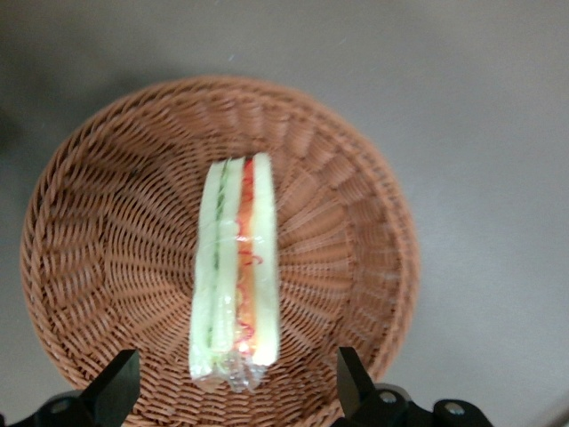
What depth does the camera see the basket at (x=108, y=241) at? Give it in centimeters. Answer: 29cm
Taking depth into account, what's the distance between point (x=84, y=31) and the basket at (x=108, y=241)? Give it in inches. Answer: 7in
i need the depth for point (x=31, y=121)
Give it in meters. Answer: 0.28m
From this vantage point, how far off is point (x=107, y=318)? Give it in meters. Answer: 0.30m
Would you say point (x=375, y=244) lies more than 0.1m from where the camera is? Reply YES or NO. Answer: YES
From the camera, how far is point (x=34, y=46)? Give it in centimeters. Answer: 27cm
